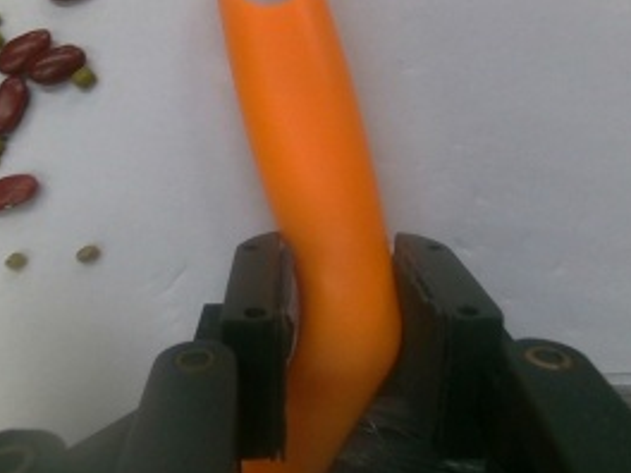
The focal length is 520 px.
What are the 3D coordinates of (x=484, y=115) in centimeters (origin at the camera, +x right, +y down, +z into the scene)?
(3.9, -2.8, 12.3)

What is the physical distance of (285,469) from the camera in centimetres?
8.1

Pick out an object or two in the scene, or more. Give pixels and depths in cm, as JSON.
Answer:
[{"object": "orange brush", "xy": [323, 199], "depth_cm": 9.1}]

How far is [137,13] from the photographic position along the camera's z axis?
0.441 feet

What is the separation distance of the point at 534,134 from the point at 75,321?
113 millimetres

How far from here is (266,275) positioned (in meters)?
0.081

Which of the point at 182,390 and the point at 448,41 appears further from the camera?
the point at 448,41

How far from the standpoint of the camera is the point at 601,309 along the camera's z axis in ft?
0.363

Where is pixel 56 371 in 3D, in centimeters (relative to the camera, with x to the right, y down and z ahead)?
(-5.8, 3.0, 11.2)

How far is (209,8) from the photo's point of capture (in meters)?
0.134

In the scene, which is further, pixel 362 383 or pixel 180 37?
pixel 180 37

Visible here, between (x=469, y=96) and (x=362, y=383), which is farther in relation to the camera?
(x=469, y=96)

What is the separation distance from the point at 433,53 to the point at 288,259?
68mm

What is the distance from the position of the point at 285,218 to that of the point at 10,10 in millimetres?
106

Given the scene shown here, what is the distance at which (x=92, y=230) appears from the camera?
12.0 centimetres

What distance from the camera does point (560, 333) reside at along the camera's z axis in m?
0.110

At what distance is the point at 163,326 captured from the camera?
114 mm

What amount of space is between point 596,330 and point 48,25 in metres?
0.152
